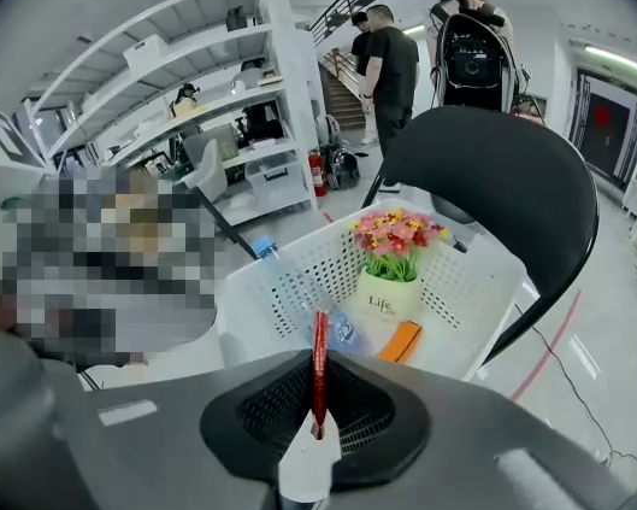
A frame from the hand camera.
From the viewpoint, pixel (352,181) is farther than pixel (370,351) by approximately 60.0 inches.
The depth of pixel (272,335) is 13.2 inches.
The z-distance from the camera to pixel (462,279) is 9.9 inches.
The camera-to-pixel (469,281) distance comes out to 9.5 inches.
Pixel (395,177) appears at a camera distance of 15.3 inches.
